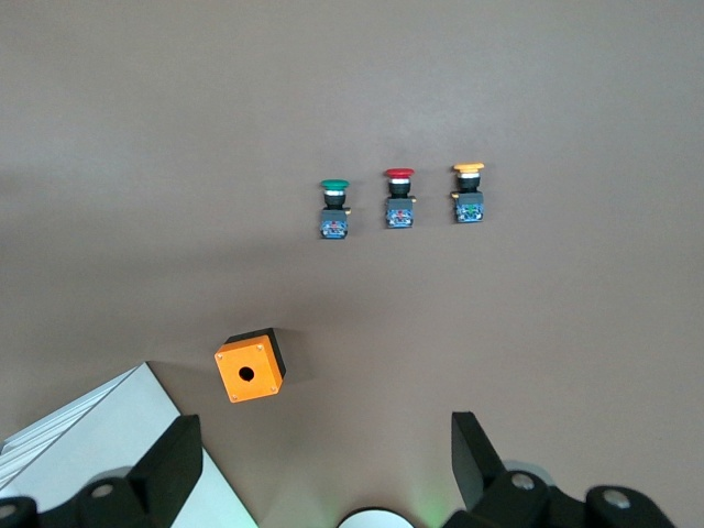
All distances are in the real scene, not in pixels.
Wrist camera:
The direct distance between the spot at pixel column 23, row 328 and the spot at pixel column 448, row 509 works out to 73.8 cm.
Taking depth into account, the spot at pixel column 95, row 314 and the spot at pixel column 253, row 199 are 30.7 cm apart.
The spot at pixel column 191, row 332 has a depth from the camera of 64.6 cm.
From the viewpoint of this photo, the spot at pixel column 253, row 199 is 59.9 cm away.
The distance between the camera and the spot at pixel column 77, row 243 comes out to 62.1 cm.
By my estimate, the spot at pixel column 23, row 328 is 65.3 cm from the camera.
